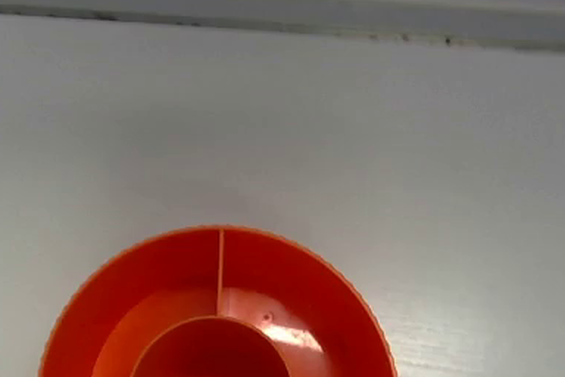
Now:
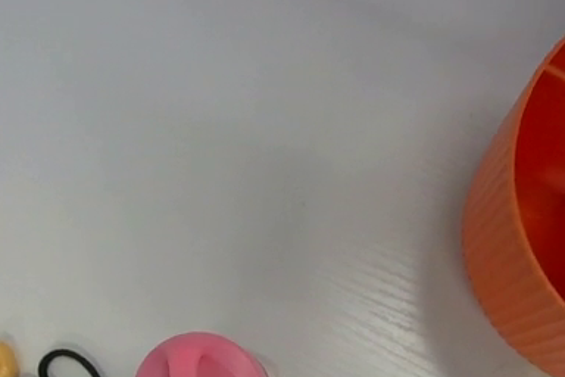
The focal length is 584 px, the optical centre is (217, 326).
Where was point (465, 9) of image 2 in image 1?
[59, 228]
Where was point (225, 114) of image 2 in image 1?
out of view
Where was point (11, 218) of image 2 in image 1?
out of view
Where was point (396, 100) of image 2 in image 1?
[26, 328]
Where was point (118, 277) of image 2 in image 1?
out of view
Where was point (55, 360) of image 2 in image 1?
out of view
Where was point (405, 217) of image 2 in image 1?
out of view
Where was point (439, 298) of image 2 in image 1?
out of view
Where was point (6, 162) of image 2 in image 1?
out of view
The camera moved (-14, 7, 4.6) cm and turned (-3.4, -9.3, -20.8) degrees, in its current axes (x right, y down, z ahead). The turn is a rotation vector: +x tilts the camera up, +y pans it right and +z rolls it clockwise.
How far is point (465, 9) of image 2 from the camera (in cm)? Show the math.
Same point in image 1: (59, 228)
Lens distortion: small
Corrected for the turn = (59, 228) rotated by (3.4, 9.3, 20.8) degrees = (204, 163)
Disparity in x = 204 - 465 = -261 px
Pixels from centre = 204 - 217 = -13 px
Depth = (focal length × move right - pixels from centre × move ahead) / disparity = (584 × (-14) - (-13) × 4.6) / (-261) = (-8176 - (-59.8)) / (-261) = -8116.2 / (-261) = 31.1 cm
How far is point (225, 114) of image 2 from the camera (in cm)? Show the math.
Same point in image 1: out of view, so can't triangulate
Estimated depth ≈ 31.8 cm
